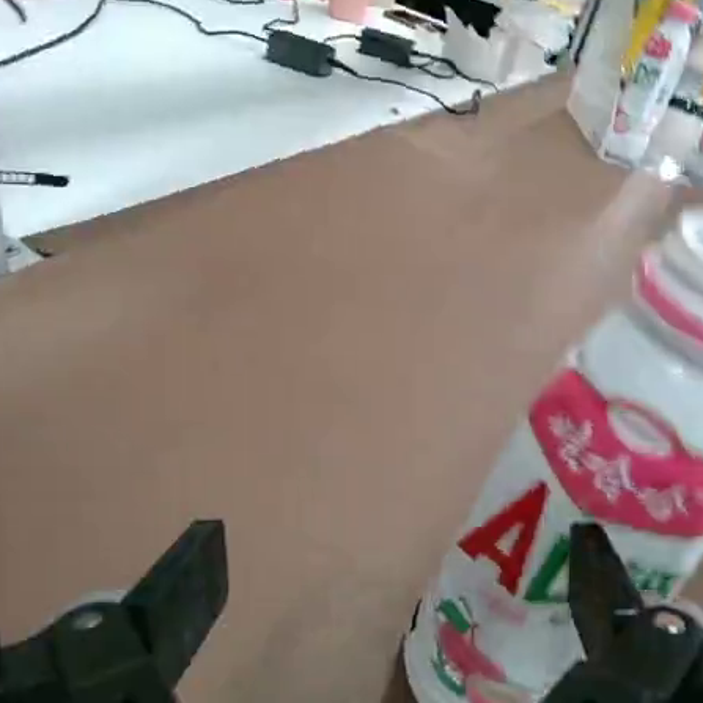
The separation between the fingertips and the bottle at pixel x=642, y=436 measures 2.5 inches.
